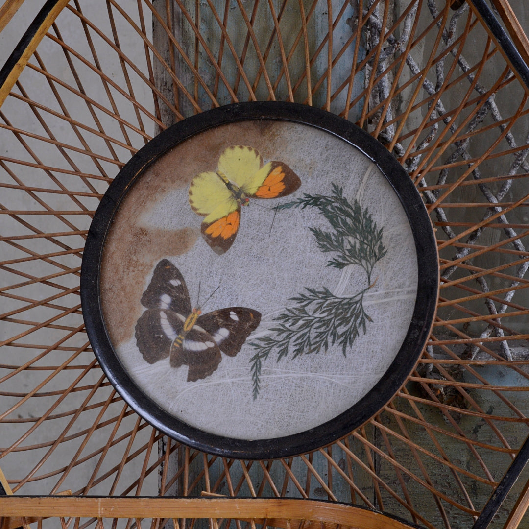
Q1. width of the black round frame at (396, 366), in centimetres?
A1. 17.8 centimetres

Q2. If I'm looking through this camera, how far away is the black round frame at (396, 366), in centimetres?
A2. 37.8 centimetres

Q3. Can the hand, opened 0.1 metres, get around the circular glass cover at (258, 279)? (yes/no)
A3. no

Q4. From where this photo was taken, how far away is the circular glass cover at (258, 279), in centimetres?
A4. 39.9 centimetres

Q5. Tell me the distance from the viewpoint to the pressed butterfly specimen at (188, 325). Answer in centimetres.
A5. 39.9 centimetres

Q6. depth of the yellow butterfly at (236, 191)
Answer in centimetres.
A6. 40.2 centimetres

